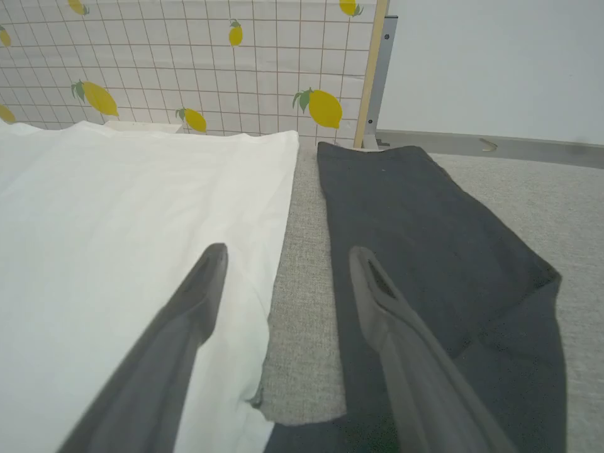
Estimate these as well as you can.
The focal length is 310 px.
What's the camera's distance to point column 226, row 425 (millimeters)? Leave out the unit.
108
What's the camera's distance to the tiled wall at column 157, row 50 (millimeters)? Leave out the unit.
686
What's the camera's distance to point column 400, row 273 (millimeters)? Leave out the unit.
167
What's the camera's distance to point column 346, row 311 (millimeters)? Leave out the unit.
148
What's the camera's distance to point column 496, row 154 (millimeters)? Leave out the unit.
981
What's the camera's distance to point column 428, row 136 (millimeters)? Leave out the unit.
961
